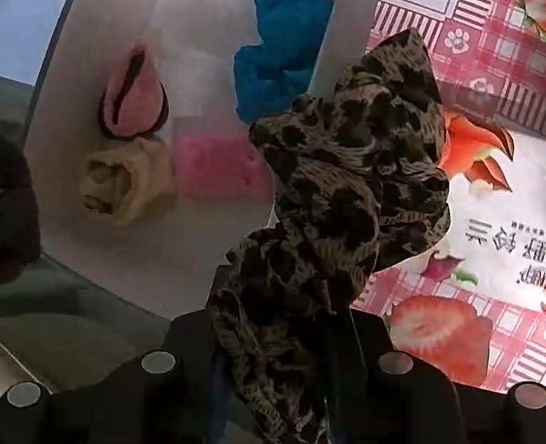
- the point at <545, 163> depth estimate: 21cm
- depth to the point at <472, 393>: 8cm
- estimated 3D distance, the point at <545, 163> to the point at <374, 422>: 20cm
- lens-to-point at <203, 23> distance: 34cm
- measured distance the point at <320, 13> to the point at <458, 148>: 14cm
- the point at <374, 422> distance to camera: 7cm
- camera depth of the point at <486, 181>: 22cm
